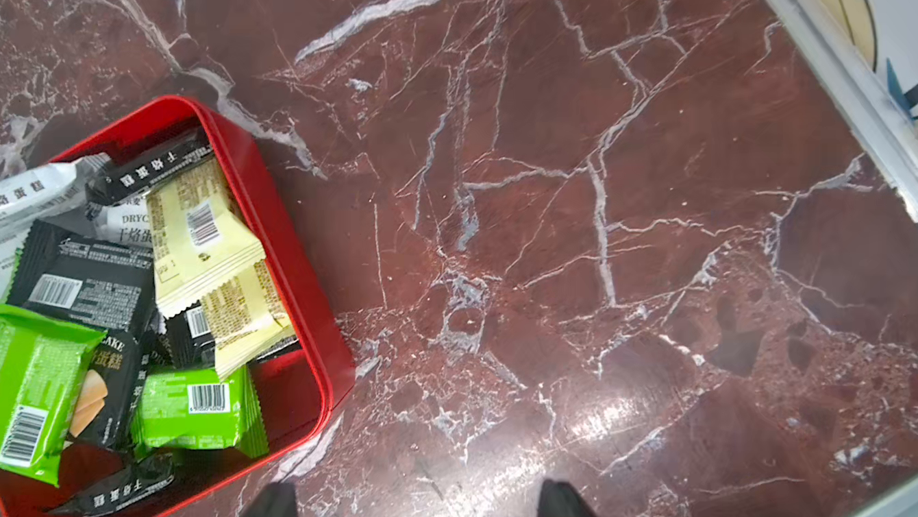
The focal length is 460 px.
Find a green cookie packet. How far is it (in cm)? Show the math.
Position in the image: (200, 409)
Edge pixels: (135, 417), (260, 411)
Size in pixels = sqrt((260 - 135)^2 + (417 - 411)^2) = 125 px
Real size: about 7.3 cm
Distance = focal length * real size / size in pixels = 460 * 7.3 / 125 = 26.9 cm
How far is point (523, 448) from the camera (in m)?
0.276
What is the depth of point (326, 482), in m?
0.287
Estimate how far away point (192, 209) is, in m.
0.240
